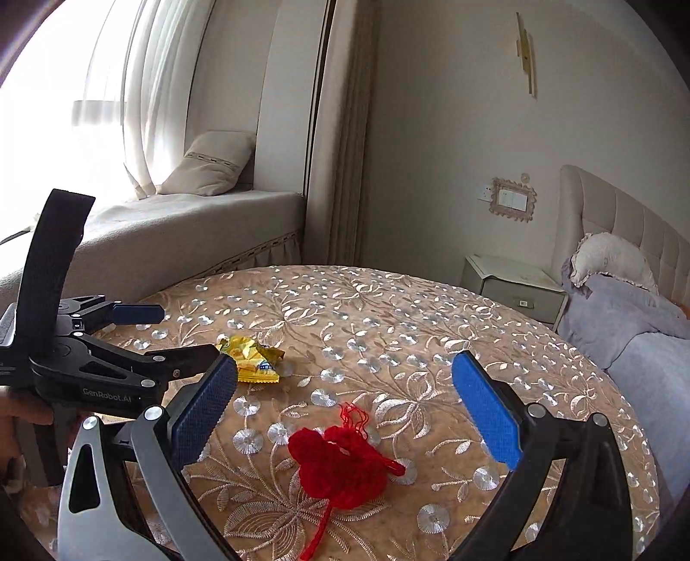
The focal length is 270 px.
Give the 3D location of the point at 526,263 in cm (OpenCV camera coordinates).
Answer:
(99.4, -11.1, 120.0)

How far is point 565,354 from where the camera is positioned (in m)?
0.305

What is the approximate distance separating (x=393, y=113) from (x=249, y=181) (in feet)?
2.602

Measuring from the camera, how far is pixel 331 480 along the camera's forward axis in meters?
0.122

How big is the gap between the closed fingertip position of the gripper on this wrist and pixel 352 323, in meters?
0.236

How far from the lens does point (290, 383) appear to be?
24.6 cm

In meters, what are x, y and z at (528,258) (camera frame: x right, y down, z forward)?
(1.022, -0.142, 1.216)

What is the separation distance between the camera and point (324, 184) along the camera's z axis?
2.836 feet

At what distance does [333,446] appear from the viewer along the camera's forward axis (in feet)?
0.458

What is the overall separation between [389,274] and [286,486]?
0.469 m

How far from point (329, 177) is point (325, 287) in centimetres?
53.2

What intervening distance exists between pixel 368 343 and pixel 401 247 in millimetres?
1133

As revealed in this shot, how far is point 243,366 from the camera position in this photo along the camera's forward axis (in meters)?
0.219

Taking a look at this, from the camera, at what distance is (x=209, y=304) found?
366mm

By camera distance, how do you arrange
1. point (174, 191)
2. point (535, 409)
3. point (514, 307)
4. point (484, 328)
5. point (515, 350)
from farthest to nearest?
point (514, 307)
point (174, 191)
point (484, 328)
point (515, 350)
point (535, 409)

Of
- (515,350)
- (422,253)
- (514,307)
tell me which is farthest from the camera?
(422,253)

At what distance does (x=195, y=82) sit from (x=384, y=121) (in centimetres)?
104.6

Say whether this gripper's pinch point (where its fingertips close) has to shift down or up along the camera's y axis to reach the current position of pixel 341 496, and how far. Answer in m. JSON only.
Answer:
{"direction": "down", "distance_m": 0.088}

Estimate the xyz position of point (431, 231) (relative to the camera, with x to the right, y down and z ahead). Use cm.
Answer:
(45.5, -27.3, 132.3)

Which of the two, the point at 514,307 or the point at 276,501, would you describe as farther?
the point at 514,307

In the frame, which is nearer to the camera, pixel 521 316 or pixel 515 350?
pixel 515 350

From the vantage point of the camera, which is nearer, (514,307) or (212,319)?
(212,319)

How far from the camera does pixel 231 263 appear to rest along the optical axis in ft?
1.976

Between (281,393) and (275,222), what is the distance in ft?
2.164

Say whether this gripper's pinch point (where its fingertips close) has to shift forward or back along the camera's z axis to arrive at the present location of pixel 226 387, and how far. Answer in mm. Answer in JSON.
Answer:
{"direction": "back", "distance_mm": 33}

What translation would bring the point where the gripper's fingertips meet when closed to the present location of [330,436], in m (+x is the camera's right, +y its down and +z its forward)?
(-0.011, 0.071, 0.038)

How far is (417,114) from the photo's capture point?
1.112 metres
